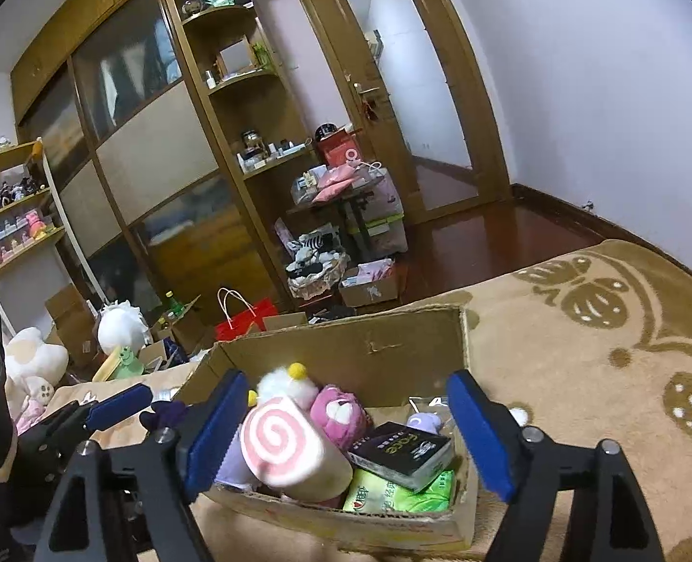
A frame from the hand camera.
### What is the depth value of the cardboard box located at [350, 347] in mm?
242

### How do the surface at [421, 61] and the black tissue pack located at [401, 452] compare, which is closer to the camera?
black tissue pack located at [401, 452]

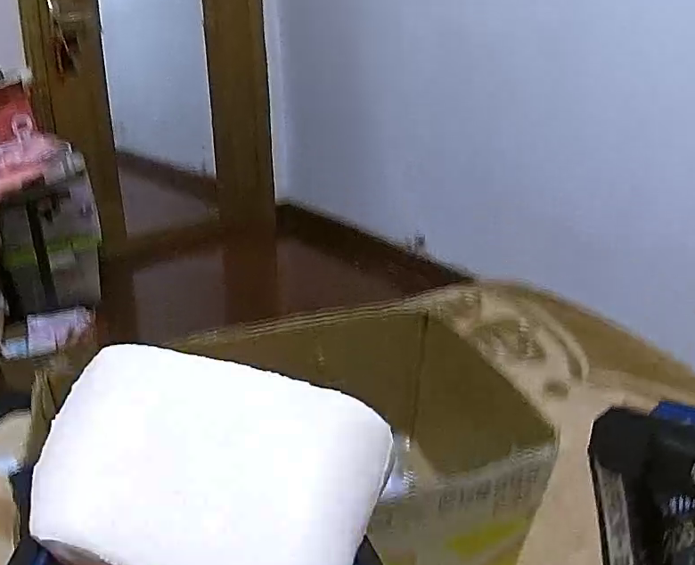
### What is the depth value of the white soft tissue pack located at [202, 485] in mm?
90

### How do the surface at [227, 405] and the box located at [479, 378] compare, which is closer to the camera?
surface at [227, 405]

